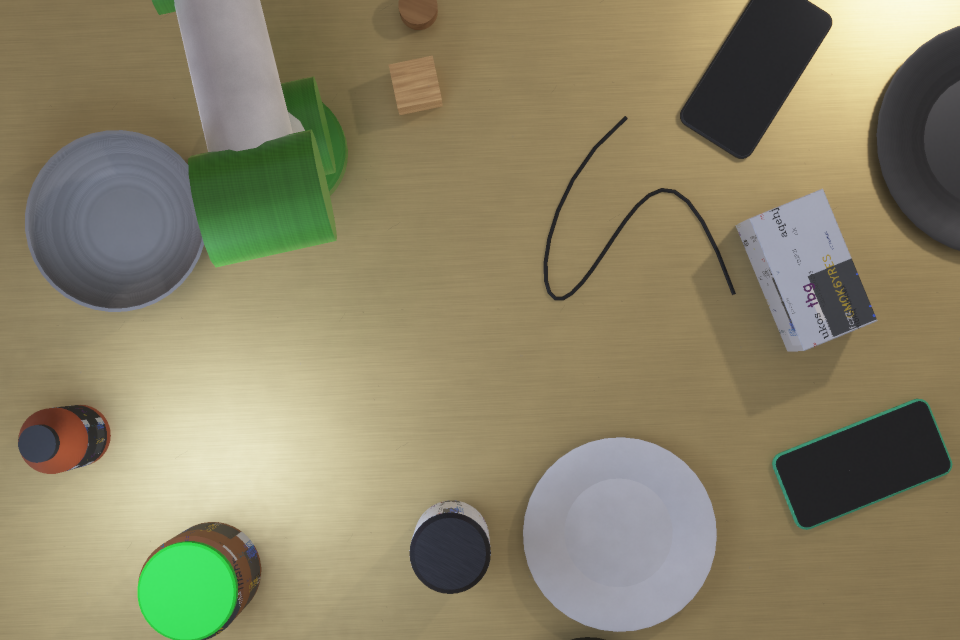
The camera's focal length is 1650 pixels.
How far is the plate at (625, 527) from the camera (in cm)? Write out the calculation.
Real size ≈ 16.9 cm
Edges: (551, 602), (688, 466)
Apparent size = √((688 − 551)² + (602 − 466)²) = 193 px
Distance from the camera = focal length × real size / apparent size = 1650 × 16.9 / 193 = 144.5 cm
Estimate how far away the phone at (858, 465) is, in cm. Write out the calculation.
Real size ≈ 14.7 cm
Edges: (784, 495), (939, 433)
Apparent size = √((939 − 784)² + (495 − 433)²) = 167 px
Distance from the camera = focal length × real size / apparent size = 1650 × 14.7 / 167 = 145.2 cm
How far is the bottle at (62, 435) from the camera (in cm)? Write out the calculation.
Real size ≈ 5.2 cm
Edges: (56, 407), (71, 469)
Apparent size = √((71 − 56)² + (469 − 407)²) = 64 px
Distance from the camera = focal length × real size / apparent size = 1650 × 5.2 / 64 = 134.1 cm
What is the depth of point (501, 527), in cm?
145.8
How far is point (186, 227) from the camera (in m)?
1.45
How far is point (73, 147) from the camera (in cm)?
142.3
